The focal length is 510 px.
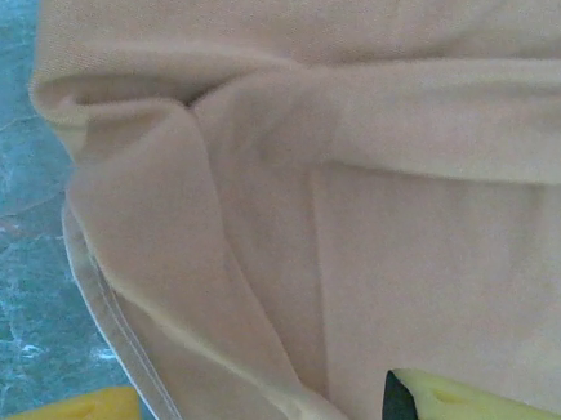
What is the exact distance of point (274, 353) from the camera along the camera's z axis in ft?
0.461

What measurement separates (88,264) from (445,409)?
0.089 meters

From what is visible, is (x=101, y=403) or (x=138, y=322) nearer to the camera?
(x=101, y=403)

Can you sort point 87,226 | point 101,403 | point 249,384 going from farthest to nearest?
point 249,384 > point 87,226 > point 101,403

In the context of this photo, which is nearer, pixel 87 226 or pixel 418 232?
pixel 87 226

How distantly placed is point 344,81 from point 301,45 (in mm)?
14

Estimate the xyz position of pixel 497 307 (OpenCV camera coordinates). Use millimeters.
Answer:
(63, 28, 150)

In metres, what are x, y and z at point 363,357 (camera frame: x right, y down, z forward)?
(0.024, 0.042, 0.147)

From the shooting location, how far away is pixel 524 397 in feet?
0.525

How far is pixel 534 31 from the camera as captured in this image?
0.136 meters

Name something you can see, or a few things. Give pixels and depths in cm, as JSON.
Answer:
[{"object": "folded cloth", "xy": [274, 286], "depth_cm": 13.8}]

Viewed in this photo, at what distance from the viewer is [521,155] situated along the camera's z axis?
0.142 meters

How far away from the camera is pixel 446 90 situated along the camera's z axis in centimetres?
13.4

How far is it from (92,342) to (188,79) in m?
0.073

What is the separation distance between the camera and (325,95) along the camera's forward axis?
0.421ft

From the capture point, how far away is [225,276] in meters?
0.133

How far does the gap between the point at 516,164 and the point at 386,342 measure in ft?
0.201

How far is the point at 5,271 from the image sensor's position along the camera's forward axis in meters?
0.124
